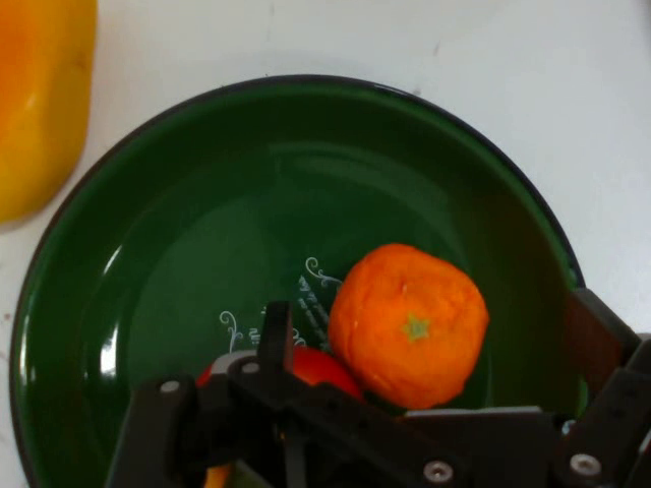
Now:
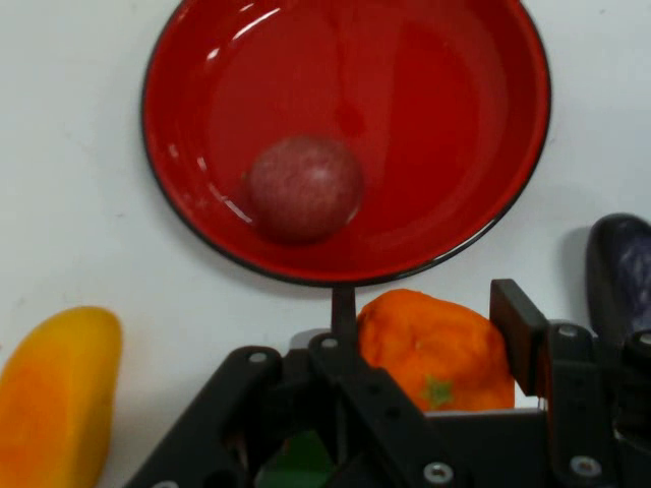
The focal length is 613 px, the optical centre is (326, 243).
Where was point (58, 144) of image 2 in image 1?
out of view
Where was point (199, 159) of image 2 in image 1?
out of view
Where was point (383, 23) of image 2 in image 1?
out of view
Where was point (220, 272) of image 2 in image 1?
out of view
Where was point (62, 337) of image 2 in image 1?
out of view
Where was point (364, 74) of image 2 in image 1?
out of view
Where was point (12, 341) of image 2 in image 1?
out of view
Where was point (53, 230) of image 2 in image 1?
out of view
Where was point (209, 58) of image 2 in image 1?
out of view
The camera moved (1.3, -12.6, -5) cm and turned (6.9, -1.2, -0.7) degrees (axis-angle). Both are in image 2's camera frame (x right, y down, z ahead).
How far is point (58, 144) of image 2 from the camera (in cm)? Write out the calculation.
In image 1: out of view, so can't triangulate
Estimated depth ≈ 41.5 cm
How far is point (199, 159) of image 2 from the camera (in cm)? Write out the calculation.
In image 1: out of view, so can't triangulate
Estimated depth ≈ 39.0 cm
